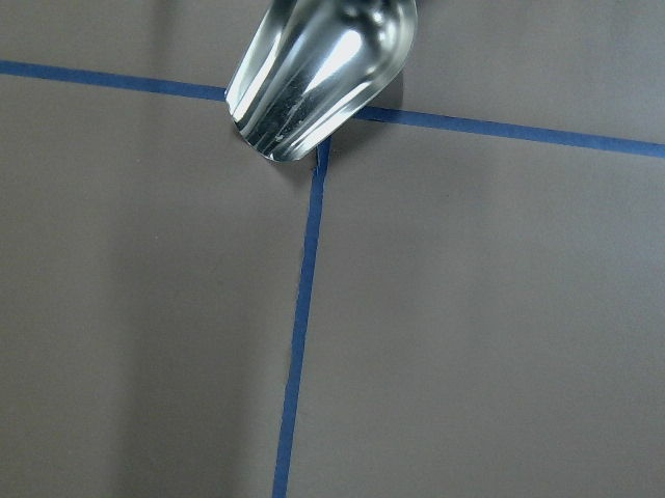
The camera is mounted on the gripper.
**Question:** From the camera, how far is the spot at (390, 413)?
**Answer:** The depth is 355 millimeters.

**Question:** If you stretched a string from the spot at (554, 147) straight to the spot at (136, 64), how long would it be?
**Answer:** I get 316 millimeters.

**Question:** please estimate depth for the spot at (554, 147)
**Answer:** 358 millimeters, roughly.

**Question:** Quick one: depth of the spot at (584, 303)?
**Answer:** Close to 358 millimeters.

**Question:** Find the depth of the spot at (293, 269).
**Answer:** I'd say 355 millimeters.

**Question:** How far into the scene is the spot at (136, 64), counting from the camera?
**Answer:** I'd estimate 355 millimeters.

**Question:** Compute the depth of the spot at (162, 297) in camera coordinates.
**Answer:** I'd say 354 millimeters.

**Question:** What depth does the camera see the spot at (350, 412) at?
**Answer:** The spot at (350, 412) sits about 354 millimeters away.

